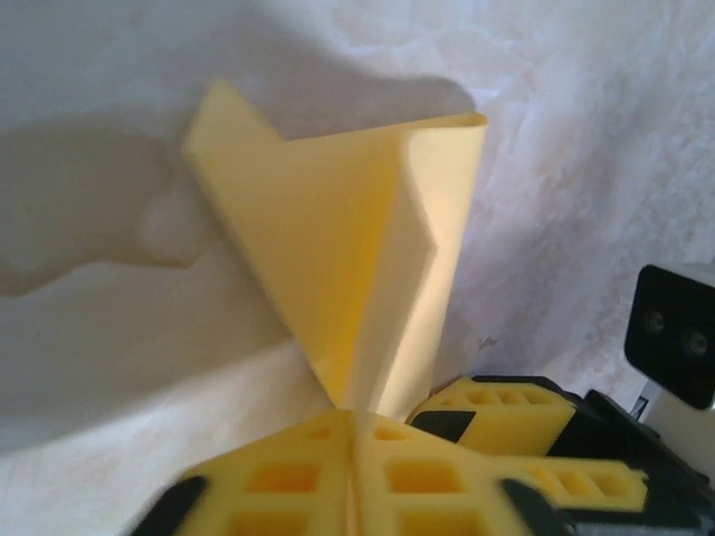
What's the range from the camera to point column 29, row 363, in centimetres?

roughly 7.3 cm

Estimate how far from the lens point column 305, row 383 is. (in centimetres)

roughly 12.1 cm

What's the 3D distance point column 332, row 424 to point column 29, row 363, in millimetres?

roughly 53 mm

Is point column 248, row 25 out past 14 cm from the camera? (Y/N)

N

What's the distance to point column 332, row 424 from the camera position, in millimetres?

roughly 82 mm

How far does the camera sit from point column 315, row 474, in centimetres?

roughly 7.1 cm

